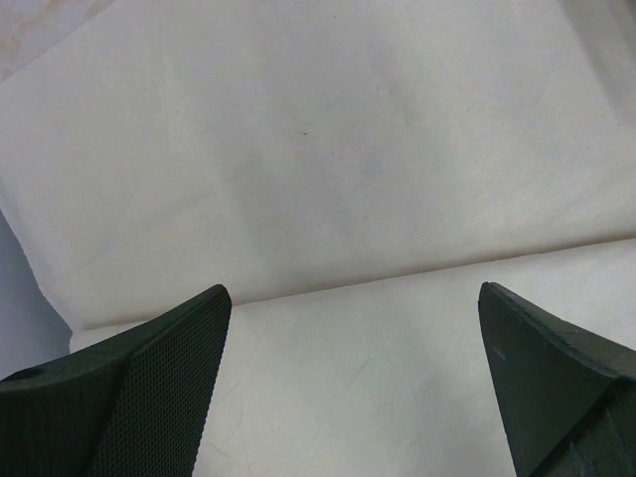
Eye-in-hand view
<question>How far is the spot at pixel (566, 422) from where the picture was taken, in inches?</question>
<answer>3.3</answer>
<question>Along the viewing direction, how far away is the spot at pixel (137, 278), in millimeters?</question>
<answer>321</answer>
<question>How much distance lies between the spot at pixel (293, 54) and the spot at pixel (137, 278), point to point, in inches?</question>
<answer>7.5</answer>
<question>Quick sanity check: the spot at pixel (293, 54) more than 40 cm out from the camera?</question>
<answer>no</answer>
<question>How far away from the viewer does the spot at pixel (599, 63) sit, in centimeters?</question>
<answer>23.8</answer>
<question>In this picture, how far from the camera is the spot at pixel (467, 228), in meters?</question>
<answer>0.269</answer>
